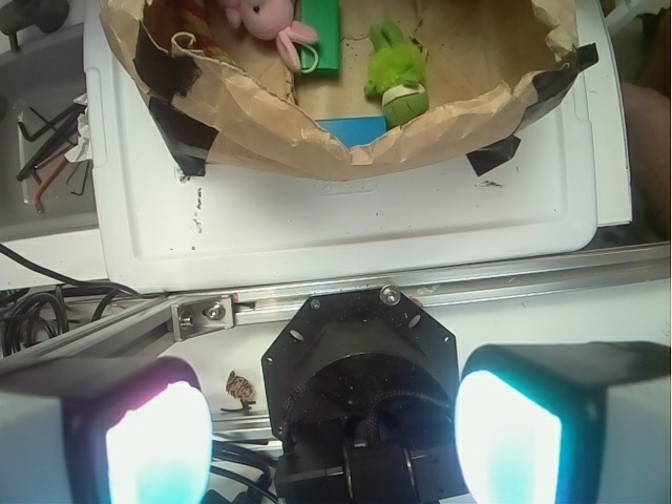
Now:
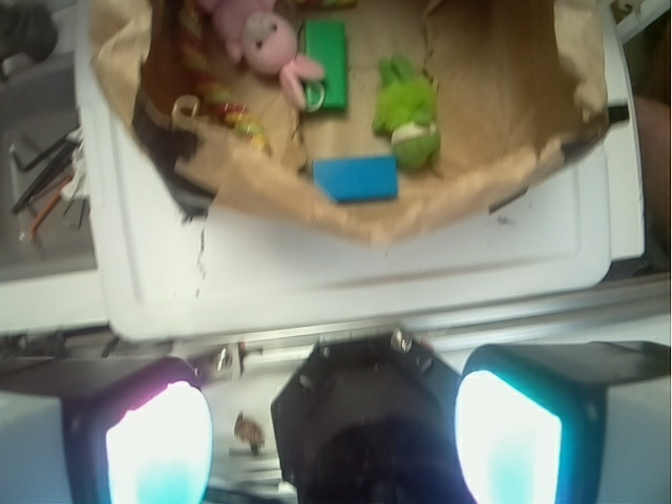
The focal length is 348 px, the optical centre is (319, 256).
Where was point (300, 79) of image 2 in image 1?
[295, 42]
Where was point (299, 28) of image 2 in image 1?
[295, 0]
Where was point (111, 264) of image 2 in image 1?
[111, 218]
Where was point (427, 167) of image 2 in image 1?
hidden
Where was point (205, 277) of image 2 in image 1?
[201, 233]
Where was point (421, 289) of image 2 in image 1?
[411, 247]
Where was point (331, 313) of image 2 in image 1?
[322, 269]
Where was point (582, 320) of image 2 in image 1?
[569, 282]
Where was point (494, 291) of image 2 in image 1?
[482, 251]
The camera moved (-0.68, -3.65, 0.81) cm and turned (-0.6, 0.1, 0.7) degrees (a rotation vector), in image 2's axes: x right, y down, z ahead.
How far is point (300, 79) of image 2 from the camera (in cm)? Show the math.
Match in image 1: (295, 42)
Lens distortion: small
With the camera's turn undone = (295, 42) rotated by (0.6, -0.1, -0.7) degrees = (292, 37)
Shift in y = 37 - 79 = -42 px
Pixels from centre = 37 - 256 = -219 px
Depth = (focal length * move down - pixels from centre * move ahead) / shift = (348 * (-3.65) - (-219) * 0.81) / (-42) = (-1270.2 - (-177.39)) / (-42) = -1092.81 / (-42) = 26.0 cm
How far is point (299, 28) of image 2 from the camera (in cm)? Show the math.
Match in image 1: (295, 0)
Lens distortion: too large to triangulate
Depth: about 26.9 cm
